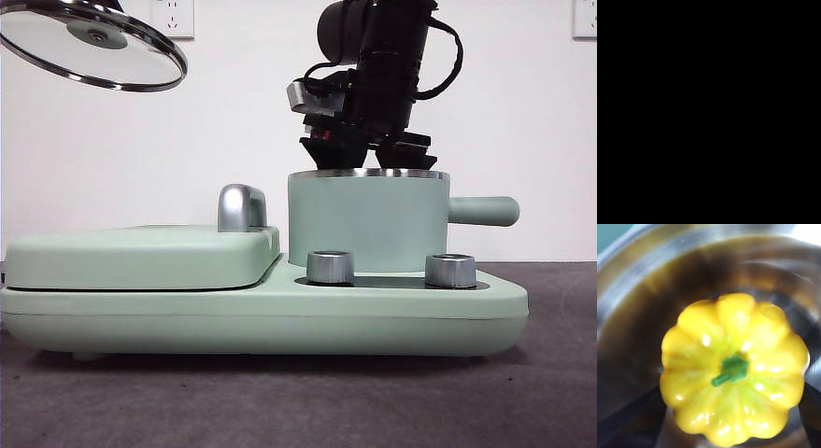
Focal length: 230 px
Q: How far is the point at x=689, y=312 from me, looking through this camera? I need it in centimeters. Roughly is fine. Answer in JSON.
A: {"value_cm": 11}
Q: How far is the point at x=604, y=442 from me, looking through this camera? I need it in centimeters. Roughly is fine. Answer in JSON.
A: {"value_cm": 8}
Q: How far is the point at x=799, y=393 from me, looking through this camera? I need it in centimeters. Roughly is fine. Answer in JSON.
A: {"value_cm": 10}
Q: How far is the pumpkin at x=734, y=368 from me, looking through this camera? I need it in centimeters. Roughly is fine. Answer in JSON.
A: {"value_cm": 10}
